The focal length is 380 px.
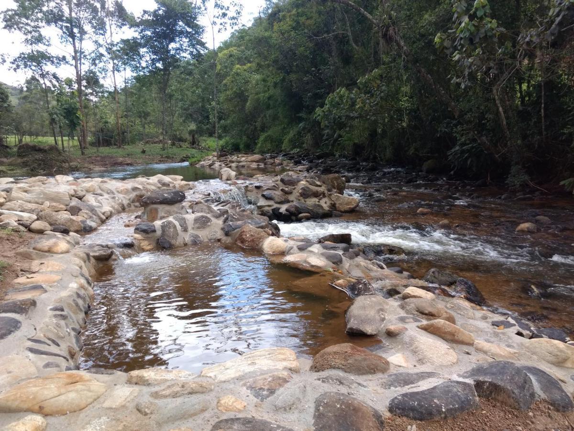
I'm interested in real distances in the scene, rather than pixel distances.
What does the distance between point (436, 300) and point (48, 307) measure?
3.59 meters

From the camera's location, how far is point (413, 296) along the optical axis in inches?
151

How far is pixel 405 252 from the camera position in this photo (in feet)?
21.5

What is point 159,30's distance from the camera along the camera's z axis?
93.4 feet

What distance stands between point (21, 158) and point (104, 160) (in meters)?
5.43

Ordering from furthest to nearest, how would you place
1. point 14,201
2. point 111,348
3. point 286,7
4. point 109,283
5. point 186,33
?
1. point 186,33
2. point 286,7
3. point 14,201
4. point 109,283
5. point 111,348

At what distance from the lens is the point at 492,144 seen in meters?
11.1

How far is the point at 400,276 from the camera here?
5.02 metres

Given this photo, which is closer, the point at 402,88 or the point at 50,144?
the point at 402,88

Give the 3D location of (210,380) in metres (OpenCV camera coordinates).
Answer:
(-0.45, 0.98, 2.27)

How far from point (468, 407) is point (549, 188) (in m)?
10.4

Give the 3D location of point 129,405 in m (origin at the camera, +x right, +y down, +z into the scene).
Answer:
(-0.81, 0.98, 1.97)

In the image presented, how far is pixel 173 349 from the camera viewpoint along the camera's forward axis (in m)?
3.07

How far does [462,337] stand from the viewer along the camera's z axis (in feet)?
9.39

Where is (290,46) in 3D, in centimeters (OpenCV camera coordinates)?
(18, -868, 1967)

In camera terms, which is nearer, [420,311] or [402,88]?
[420,311]

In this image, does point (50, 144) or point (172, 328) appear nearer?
point (172, 328)

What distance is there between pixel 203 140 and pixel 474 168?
30.7m

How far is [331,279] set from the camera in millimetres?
4645

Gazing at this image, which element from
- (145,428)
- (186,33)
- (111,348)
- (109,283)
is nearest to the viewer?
(145,428)

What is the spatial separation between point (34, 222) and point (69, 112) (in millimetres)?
21222

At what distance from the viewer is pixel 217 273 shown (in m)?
4.95

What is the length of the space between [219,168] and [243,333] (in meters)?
17.5
